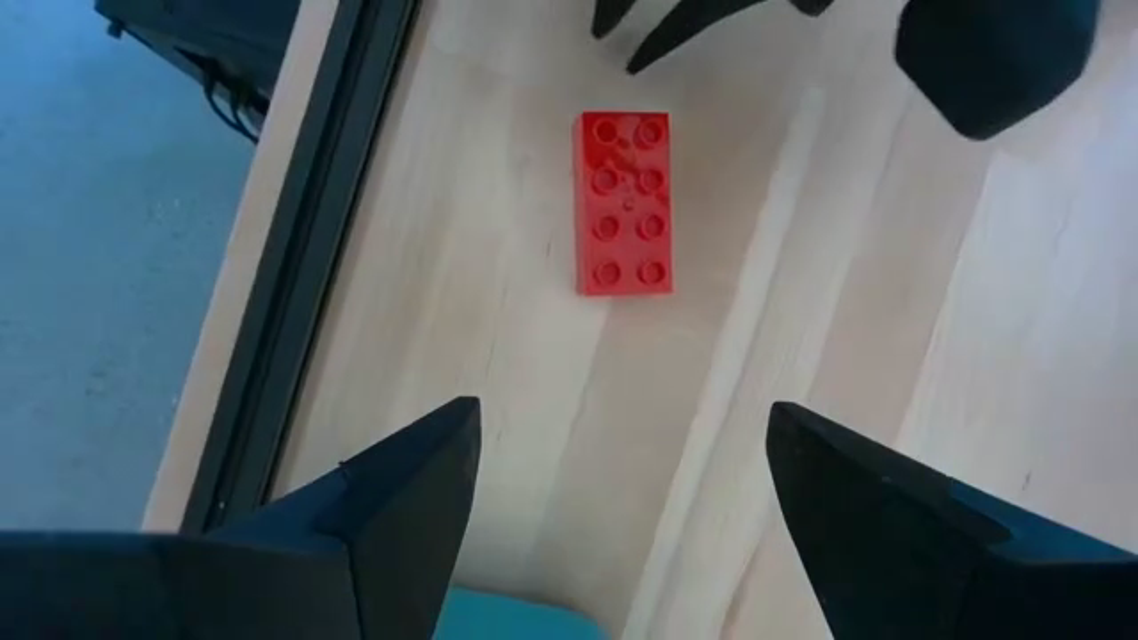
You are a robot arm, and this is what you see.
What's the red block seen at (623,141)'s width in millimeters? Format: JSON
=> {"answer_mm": 34}
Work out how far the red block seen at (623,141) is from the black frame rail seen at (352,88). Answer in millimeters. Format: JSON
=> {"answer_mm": 94}
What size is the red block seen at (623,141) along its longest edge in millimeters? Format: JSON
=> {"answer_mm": 64}
